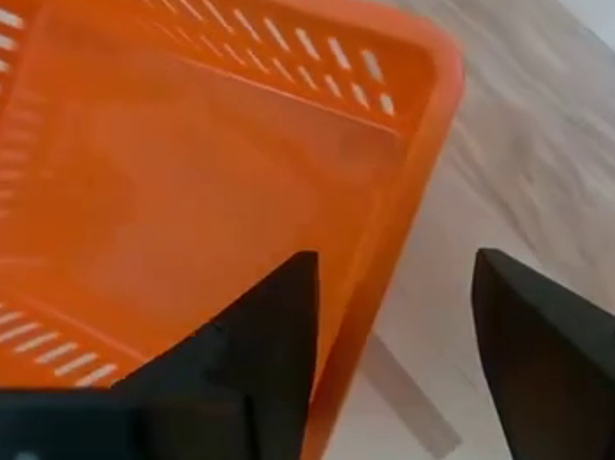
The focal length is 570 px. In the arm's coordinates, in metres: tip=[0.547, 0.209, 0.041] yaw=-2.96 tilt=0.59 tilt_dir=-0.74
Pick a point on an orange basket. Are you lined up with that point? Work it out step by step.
Orange basket: pixel (99, 115)
Where the gripper would land: (395, 273)
Offset right in the image ≈ -0.108 m
Offset up in the image ≈ 0.045 m
Image right, in the arm's axes = (cos(yaw), sin(yaw)) = (cos(-2.96), sin(-2.96)) = (-0.984, -0.181)
Image up, in the arm's axes = (-sin(yaw), cos(yaw)) = (0.181, -0.984)
Move = offset right * image right + offset up * image up = -0.108 * (-0.984, -0.181) + 0.045 * (0.181, -0.984) = (0.114, -0.025) m
Target = tip + move = (0.547, 0.209) + (0.114, -0.025) = (0.661, 0.184) m
Length of the move = sqrt(0.114^2 + (-0.025)^2) = 0.117 m
Lined up (within 0.02 m)? 0.117 >= 0.02, so no
